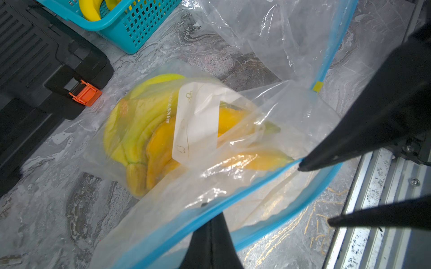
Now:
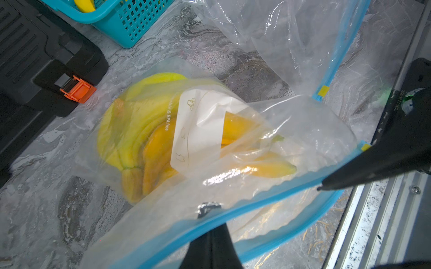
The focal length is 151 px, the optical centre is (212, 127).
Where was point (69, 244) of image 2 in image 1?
[76, 242]
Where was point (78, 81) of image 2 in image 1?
[85, 85]
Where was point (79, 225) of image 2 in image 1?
[86, 223]
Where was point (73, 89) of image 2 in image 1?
[80, 93]
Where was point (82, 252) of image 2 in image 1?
[88, 249]
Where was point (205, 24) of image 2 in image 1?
[204, 29]
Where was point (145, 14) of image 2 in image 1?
[148, 22]
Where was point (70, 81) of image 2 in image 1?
[78, 85]
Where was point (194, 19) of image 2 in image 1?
[194, 25]
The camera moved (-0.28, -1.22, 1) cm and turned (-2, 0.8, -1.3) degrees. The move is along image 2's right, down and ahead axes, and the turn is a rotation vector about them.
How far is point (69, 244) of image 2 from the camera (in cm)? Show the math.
Match in image 1: (76, 242)
Lens distortion: small, but non-square pixels can throw off triangulation
Depth by eye ~ 23.2 cm
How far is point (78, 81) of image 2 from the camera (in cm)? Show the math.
Match in image 1: (85, 85)
Lens distortion: small
With the camera's turn undone = (85, 85) rotated by (2, -0.8, 1.3) degrees = (81, 76)
Disparity in y = 76 - 81 = -5 px, too small to triangulate
Depth by eye ~ 25.0 cm
